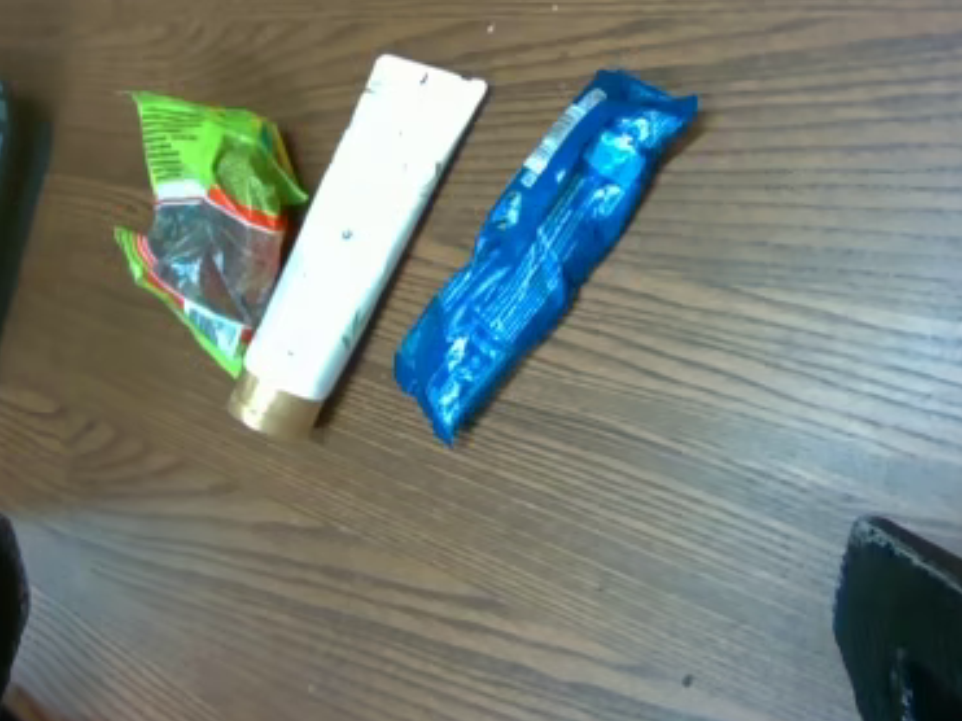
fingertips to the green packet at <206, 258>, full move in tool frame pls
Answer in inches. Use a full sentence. The hand-frame displacement from the fingertips to the green packet at <206, 258> is 5.1 inches left, 5.3 inches down and 14.6 inches forward.
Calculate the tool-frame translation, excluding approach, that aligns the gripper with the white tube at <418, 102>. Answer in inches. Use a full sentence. To center the white tube at <418, 102> on the tool axis, the gripper moves 0.3 inches left and 1.7 inches down.
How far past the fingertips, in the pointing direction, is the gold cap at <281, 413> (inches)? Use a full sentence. For the fingertips to be even with the gold cap at <281, 413>, the arm must advance 11.5 inches.
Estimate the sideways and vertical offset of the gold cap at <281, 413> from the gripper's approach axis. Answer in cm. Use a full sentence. To line the gripper up with the gold cap at <281, 413> in its own frame, it should move 7.7 centimetres left and 18.6 centimetres down.
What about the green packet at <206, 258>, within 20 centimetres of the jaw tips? no
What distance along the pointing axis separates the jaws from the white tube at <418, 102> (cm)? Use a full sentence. Moving straight along its axis, the tool tip reaches the level of the white tube at <418, 102> after 37.4 centimetres.
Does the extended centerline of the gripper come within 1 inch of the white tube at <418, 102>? no
